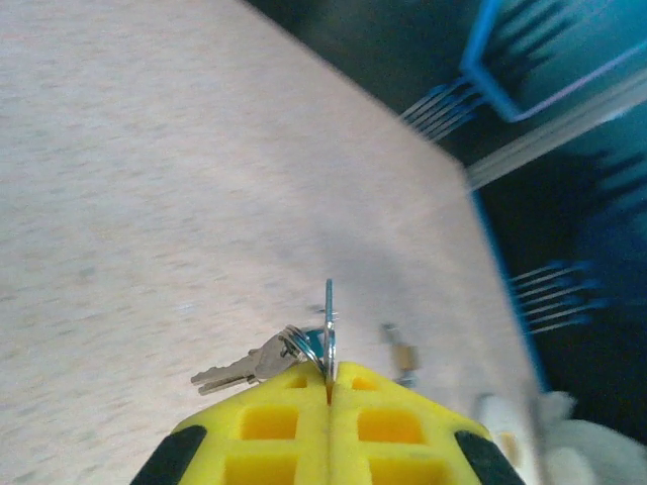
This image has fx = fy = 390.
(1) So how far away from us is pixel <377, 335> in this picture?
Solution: 41.0 centimeters
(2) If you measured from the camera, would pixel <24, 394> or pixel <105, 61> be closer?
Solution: pixel <24, 394>
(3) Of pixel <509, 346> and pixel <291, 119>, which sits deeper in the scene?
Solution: pixel <509, 346>
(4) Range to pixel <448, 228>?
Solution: 68.4 centimeters
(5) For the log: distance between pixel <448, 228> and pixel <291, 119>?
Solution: 35.5 centimeters
